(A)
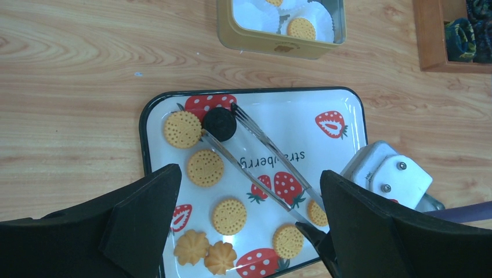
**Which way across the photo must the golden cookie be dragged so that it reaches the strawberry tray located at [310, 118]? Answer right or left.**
Right

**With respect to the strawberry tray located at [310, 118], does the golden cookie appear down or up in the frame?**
Down

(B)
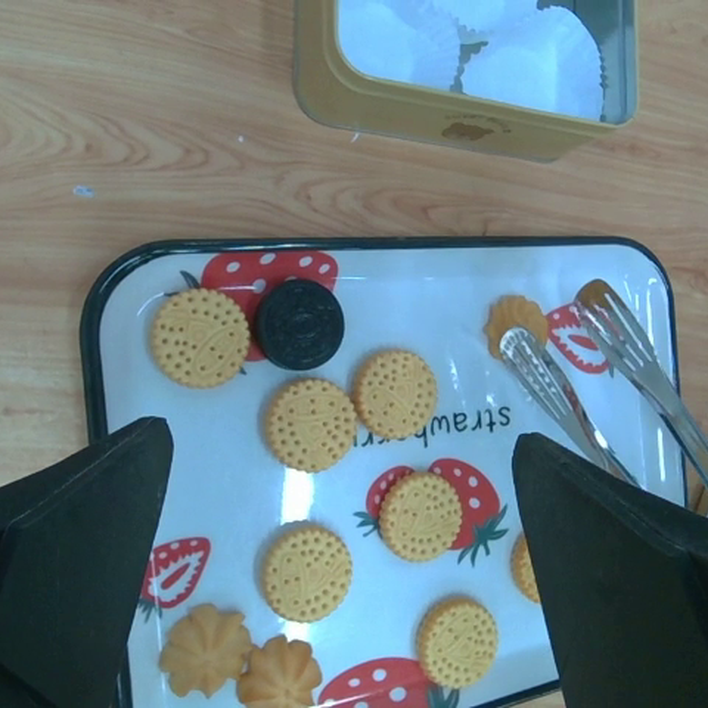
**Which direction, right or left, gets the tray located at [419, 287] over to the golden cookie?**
Left

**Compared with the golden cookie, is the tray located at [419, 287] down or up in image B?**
Up

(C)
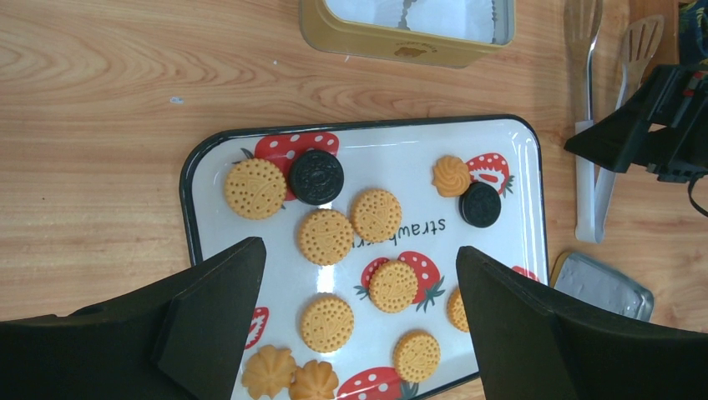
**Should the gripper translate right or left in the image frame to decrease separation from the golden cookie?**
Left

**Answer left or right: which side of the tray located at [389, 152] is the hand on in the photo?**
Left

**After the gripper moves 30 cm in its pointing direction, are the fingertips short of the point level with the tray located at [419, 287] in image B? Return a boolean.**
False

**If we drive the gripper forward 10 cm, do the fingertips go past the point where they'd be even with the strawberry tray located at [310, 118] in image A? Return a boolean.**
False

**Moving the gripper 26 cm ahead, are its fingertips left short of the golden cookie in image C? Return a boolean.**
False

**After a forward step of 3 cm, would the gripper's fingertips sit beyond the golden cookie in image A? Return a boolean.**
False

